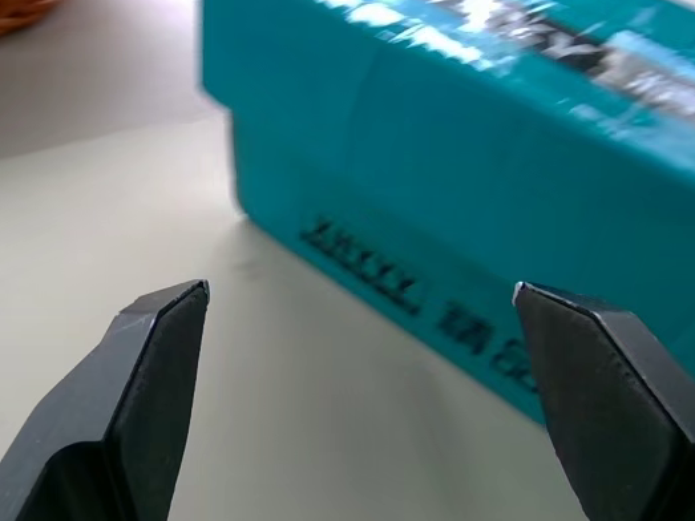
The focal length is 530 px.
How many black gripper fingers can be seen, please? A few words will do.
Two gripper fingers

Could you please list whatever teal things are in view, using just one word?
Box

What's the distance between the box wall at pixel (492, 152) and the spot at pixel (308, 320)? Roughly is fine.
Estimated: 9 cm.

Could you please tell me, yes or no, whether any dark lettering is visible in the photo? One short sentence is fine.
Yes, there is dark lettering in the photo.

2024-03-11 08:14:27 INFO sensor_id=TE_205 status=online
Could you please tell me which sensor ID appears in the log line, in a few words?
TE_205

